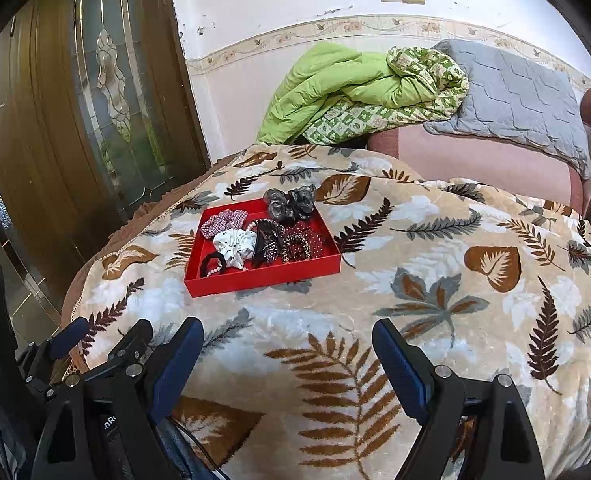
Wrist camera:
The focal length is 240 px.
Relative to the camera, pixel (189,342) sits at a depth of 9.4 cm.
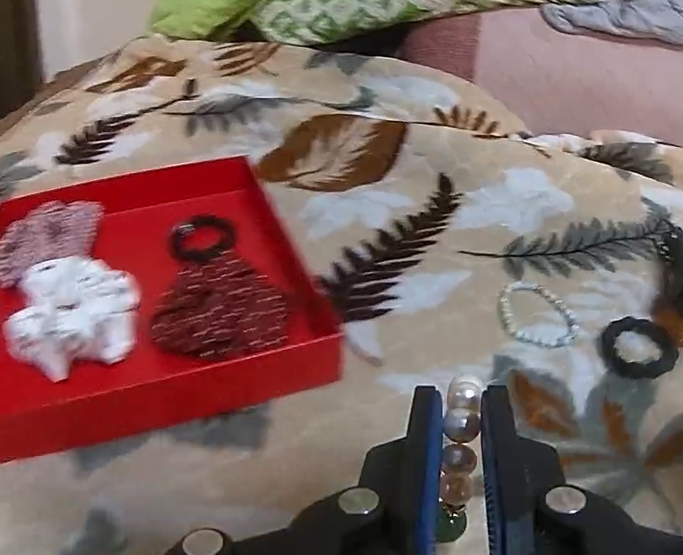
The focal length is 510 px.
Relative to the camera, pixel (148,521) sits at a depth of 20.1 cm.
